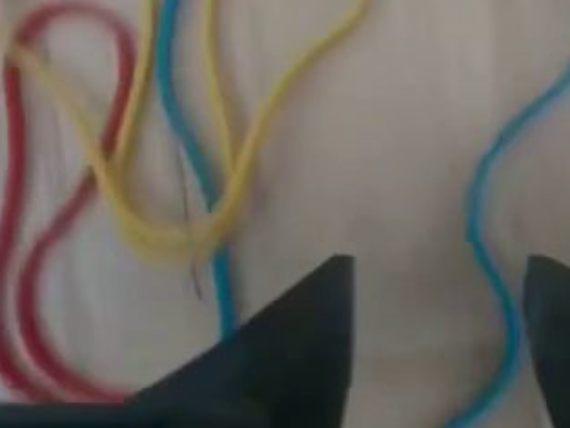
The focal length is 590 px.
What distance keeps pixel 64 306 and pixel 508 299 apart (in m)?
0.096

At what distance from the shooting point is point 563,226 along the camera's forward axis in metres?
0.108

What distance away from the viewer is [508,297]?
11.2cm

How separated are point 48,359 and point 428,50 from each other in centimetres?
10.7

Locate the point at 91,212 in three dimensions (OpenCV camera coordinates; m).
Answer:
(-0.041, -0.001, 0.137)

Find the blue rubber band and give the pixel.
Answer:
(519, 126)

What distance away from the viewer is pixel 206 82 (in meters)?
0.126

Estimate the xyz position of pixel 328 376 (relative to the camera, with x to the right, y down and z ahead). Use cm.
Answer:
(0.6, 2.2, 8.1)

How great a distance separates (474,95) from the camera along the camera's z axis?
0.363 feet

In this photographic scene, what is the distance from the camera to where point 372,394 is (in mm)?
122

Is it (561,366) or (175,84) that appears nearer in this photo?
(561,366)

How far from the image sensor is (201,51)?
126 millimetres

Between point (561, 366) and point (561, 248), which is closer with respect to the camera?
point (561, 366)

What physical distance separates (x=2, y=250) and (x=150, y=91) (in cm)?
5.0

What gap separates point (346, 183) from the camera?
12.0 cm

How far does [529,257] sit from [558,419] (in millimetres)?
35

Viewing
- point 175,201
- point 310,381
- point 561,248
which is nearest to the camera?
point 310,381

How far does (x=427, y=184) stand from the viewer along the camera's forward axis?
11.5 centimetres
